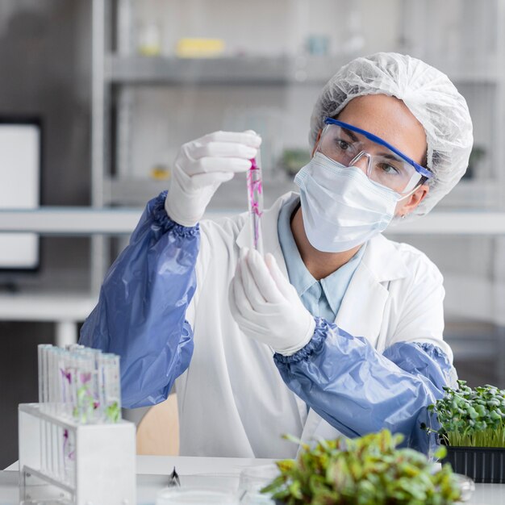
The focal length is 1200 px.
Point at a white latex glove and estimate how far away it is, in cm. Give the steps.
Position in the image: (269, 305)
Opposite edges: (240, 251), (298, 350)
Size in the image = sqrt((298 - 240)**2 + (350 - 251)**2) = 115 px
Actual size ~ 13.2 cm
Depth = focal length * actual size / size in the image = 1200 * 13.2 / 115 = 137.7 cm
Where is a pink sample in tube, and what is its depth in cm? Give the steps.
Position in the image: (255, 205)
Opposite edges: (253, 158), (260, 253)
Size in the image = sqrt((260 - 253)**2 + (253 - 158)**2) = 95 px
Actual size ~ 11.1 cm
Depth = focal length * actual size / size in the image = 1200 * 11.1 / 95 = 140.2 cm
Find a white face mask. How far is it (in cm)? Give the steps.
Position in the image: (342, 205)
Opposite edges: (296, 175), (382, 231)
Size in the image = sqrt((382 - 296)**2 + (231 - 175)**2) = 103 px
Actual size ~ 13.6 cm
Depth = focal length * actual size / size in the image = 1200 * 13.6 / 103 = 158.4 cm
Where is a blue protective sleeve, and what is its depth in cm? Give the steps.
Position in the image: (148, 306)
Opposite edges: (134, 406), (164, 192)
Size in the image = sqrt((164 - 134)**2 + (406 - 192)**2) = 216 px
Actual size ~ 26.4 cm
Depth = focal length * actual size / size in the image = 1200 * 26.4 / 216 = 146.7 cm
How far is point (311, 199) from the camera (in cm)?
161.1
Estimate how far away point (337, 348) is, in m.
1.418
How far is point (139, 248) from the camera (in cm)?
145.3
